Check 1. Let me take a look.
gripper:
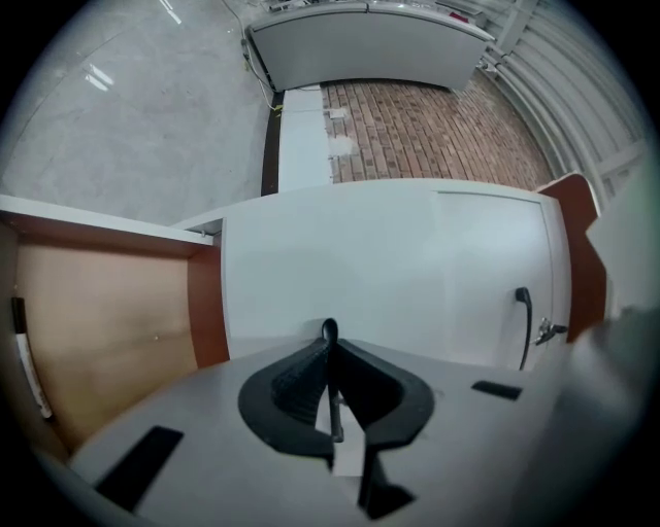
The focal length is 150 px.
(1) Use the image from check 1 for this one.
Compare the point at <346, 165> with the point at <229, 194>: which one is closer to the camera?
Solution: point at <229, 194>
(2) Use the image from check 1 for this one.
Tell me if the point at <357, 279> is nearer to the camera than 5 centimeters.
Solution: Nope
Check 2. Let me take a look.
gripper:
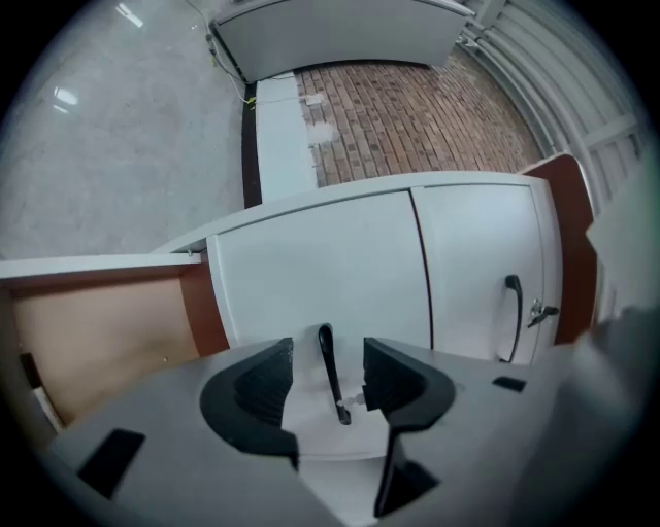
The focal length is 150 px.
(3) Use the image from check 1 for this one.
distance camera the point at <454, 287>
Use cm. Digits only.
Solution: 10.2
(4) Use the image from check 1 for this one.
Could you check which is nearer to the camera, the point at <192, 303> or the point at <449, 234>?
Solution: point at <449, 234>
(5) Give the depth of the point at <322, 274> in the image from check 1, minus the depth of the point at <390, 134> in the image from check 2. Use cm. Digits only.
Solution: -52.5
